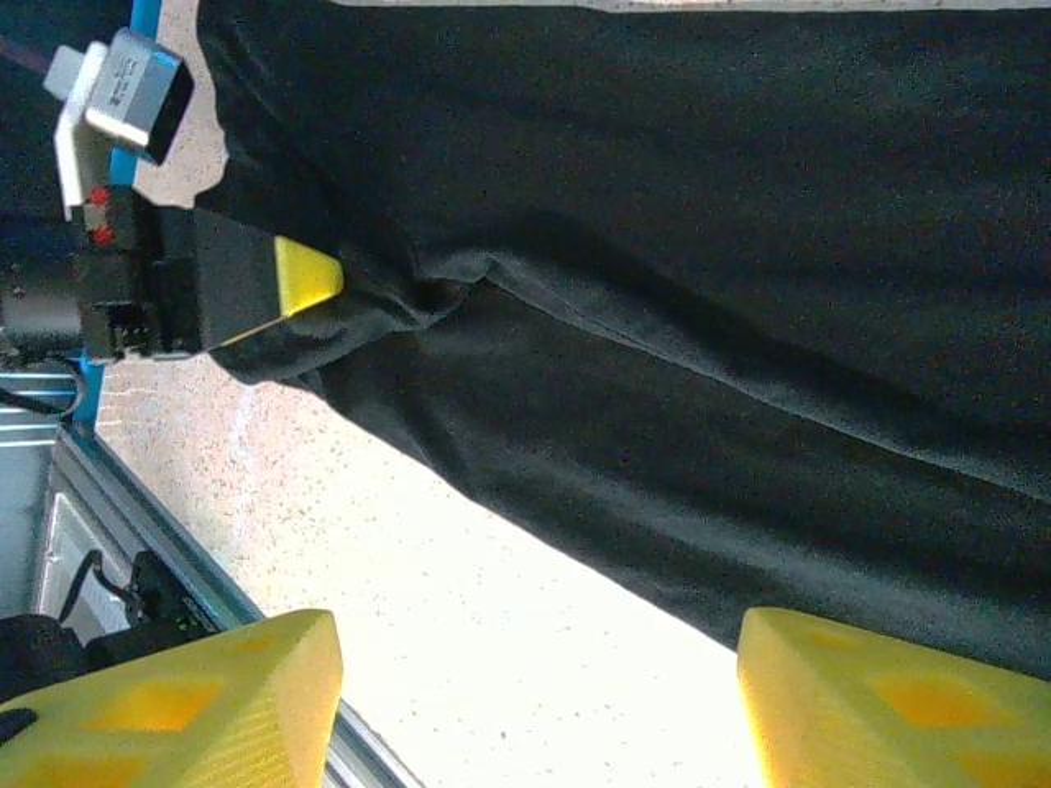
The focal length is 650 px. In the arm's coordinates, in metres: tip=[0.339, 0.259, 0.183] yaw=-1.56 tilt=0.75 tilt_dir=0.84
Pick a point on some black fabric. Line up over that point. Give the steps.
Black fabric: at (698, 296)
Spot straight below the gripper: (800, 503)
Offset right in the picture ≈ -0.036 m
Offset up in the picture ≈ 0.077 m
Picture right, in the arm's axes = (cos(yaw), sin(yaw)) = (cos(-1.56), sin(-1.56)) = (0.011, -1.000)
Picture up, in the arm's axes = (-sin(yaw), cos(yaw)) = (1.000, 0.011)
Move = offset right × picture right + offset up × picture up = -0.036 × (0.011, -1.000) + 0.077 × (1.000, 0.011) = (0.077, 0.037) m
Target = tip + move = (0.339, 0.259) + (0.077, 0.037) = (0.416, 0.296) m
Distance to move = √(0.077² + 0.037²) = 0.085 m
Already lined up (within 0.02 m)? 0.085 ≥ 0.02, so no
